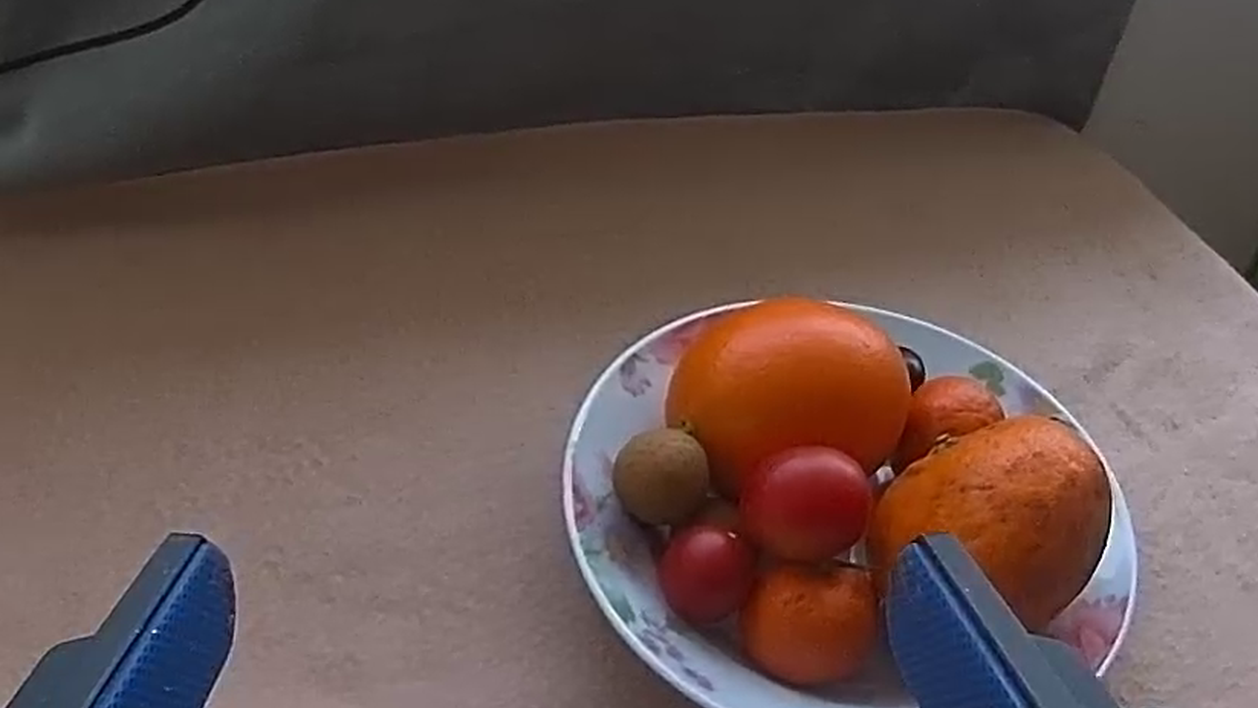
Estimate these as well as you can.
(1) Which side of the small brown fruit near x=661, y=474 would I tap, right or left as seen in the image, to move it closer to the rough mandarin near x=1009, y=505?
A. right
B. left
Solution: B
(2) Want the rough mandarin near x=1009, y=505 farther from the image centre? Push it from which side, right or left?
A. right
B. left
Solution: B
